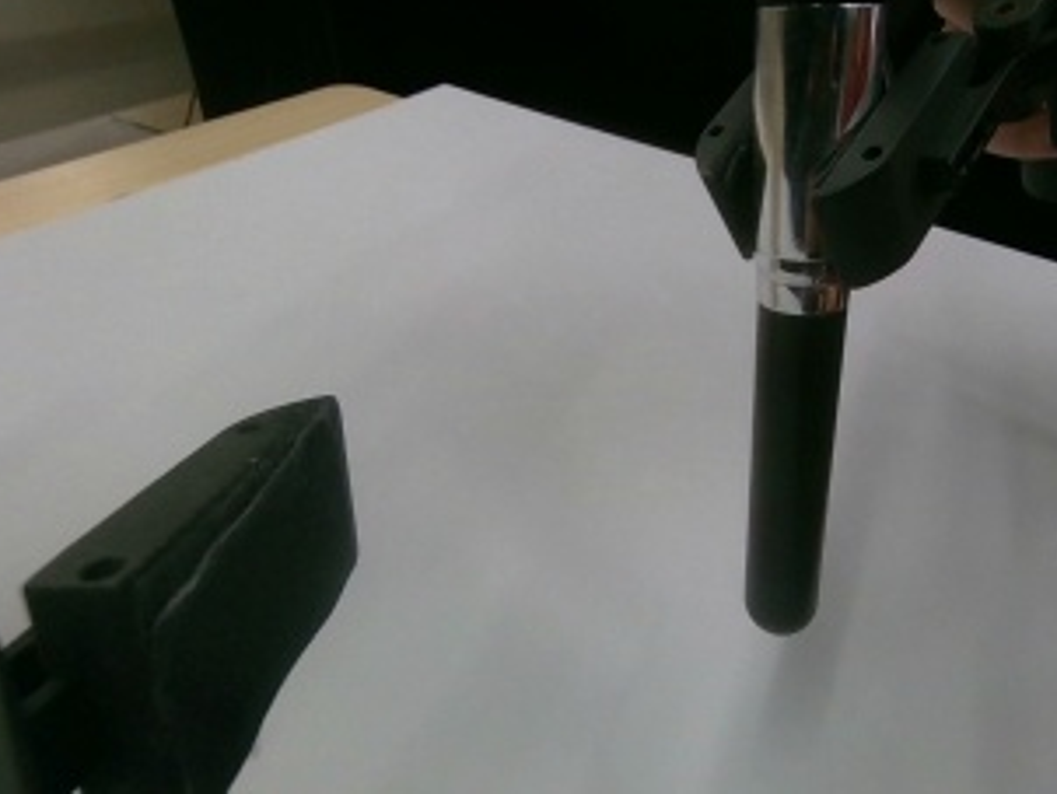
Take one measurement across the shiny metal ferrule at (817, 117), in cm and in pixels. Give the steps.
True span ~ 4.9 cm
Edges: (817, 5), (817, 313)
Span in pixels = 313 - 5 = 308 px
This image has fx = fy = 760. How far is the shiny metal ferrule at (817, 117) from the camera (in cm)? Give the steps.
Depth = focal length * true span / span in pixels = 760 * 4.9 / 308 = 12.1 cm
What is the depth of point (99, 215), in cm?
37.5
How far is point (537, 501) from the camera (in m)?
0.26
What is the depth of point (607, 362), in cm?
33.5
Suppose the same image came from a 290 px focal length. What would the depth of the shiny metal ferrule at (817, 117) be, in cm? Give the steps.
Depth = focal length * true span / span in pixels = 290 * 4.9 / 308 = 4.6 cm
